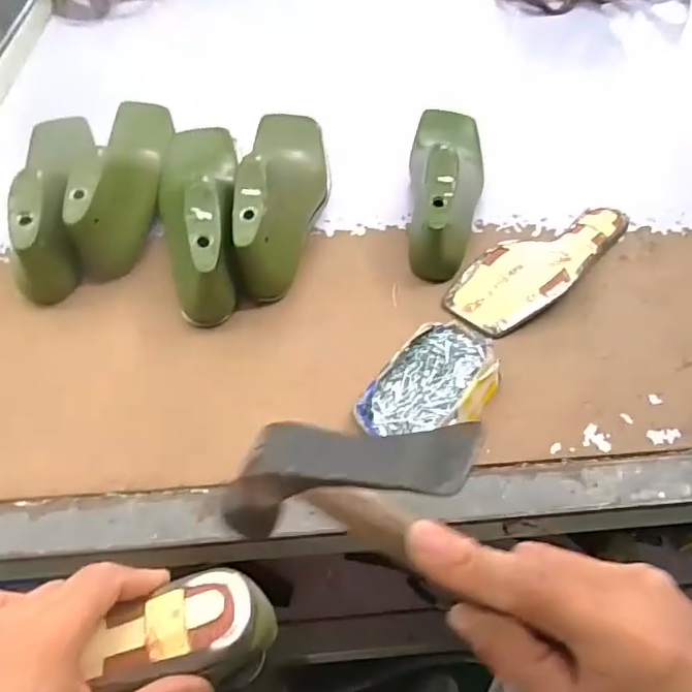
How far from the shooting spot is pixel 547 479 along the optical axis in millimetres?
430

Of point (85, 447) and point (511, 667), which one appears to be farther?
point (85, 447)

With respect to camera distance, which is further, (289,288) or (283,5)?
(283,5)

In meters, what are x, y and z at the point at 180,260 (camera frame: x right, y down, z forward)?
(-0.144, -0.074, 0.503)

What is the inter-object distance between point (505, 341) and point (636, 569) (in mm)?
308

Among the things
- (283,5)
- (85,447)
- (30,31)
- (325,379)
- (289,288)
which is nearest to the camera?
(85,447)

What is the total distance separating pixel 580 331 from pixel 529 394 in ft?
0.30

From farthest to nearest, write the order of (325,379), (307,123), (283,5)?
1. (283,5)
2. (307,123)
3. (325,379)

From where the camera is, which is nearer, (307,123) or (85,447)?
(85,447)

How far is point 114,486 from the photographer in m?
0.44

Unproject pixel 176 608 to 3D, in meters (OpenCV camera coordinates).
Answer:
(-0.093, 0.144, 0.318)

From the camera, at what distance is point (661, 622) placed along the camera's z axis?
198mm

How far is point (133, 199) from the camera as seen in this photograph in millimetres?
574

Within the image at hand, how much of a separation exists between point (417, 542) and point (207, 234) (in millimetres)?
357

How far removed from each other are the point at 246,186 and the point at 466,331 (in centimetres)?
23.0

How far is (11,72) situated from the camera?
32.72 inches

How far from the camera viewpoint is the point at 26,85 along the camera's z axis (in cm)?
81.2

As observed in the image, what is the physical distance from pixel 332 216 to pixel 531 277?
0.744ft

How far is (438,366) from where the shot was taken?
483 millimetres

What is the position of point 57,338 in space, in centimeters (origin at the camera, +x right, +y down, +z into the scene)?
(-26.2, -0.7, 52.6)

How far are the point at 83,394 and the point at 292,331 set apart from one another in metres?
0.19

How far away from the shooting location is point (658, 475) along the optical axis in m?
0.43

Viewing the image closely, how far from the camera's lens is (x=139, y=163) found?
581 mm
